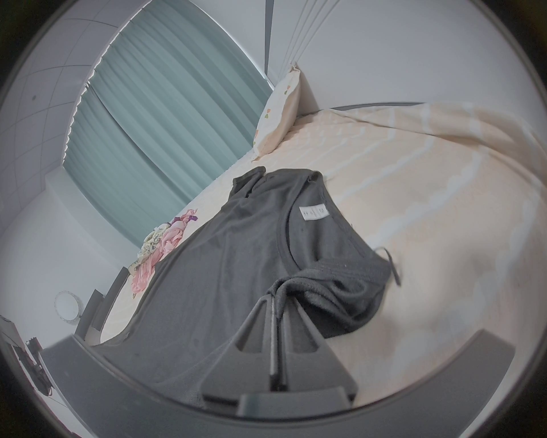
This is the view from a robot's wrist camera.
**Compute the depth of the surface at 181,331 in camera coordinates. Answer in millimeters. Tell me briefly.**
The surface at 181,331 is at a depth of 156 mm.

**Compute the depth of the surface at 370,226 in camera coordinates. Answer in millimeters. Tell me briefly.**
The surface at 370,226 is at a depth of 113 mm.

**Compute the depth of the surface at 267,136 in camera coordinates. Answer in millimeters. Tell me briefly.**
The surface at 267,136 is at a depth of 546 mm.

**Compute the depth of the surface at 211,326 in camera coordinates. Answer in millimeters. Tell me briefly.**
The surface at 211,326 is at a depth of 138 mm.

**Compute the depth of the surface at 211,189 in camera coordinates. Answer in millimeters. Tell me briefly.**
The surface at 211,189 is at a depth of 912 mm.

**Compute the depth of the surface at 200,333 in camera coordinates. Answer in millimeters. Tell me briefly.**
The surface at 200,333 is at a depth of 138 mm.

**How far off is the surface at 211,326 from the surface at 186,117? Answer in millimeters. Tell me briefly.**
Measured in 3D, the distance from the surface at 186,117 to the surface at 211,326 is 1776 mm.

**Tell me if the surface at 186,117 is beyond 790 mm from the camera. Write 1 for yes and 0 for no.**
1

